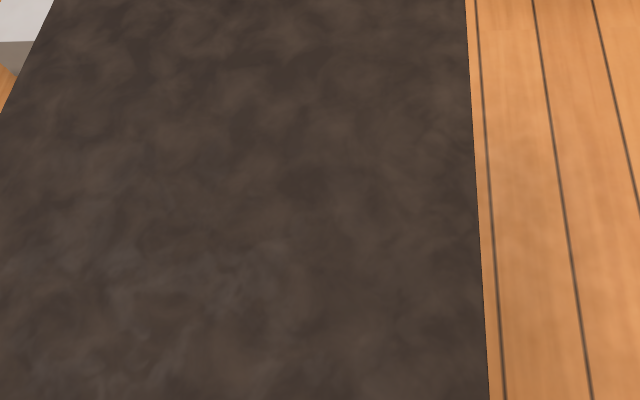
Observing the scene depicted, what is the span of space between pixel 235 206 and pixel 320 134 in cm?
10.9

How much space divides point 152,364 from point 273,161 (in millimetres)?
208

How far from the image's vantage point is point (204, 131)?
1.532 feet

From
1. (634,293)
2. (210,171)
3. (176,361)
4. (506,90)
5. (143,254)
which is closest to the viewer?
(176,361)

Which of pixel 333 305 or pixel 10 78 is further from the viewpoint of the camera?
pixel 10 78

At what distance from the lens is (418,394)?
1.102 feet

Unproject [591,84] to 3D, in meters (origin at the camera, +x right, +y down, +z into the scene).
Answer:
(0.617, -0.263, 1.026)

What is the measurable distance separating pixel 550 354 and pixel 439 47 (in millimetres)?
609

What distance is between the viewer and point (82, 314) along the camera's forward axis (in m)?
0.397

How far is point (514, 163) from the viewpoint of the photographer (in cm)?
96.6

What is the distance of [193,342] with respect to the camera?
1.227 ft

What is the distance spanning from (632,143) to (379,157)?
2.630 ft

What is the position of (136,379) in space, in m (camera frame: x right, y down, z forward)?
(-0.149, 0.146, 0.367)

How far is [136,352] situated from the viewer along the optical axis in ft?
1.234

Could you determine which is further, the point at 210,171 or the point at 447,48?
the point at 447,48

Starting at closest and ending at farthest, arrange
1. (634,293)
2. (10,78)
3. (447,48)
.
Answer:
(447,48) → (634,293) → (10,78)

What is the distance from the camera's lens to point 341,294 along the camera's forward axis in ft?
1.232

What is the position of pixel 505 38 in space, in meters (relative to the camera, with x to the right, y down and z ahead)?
(0.458, -0.399, 1.114)

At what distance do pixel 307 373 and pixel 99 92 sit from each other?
0.385 m

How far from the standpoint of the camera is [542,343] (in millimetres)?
807

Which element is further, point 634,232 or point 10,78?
point 10,78

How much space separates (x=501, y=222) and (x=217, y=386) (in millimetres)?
722

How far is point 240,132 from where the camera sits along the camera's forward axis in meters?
0.461
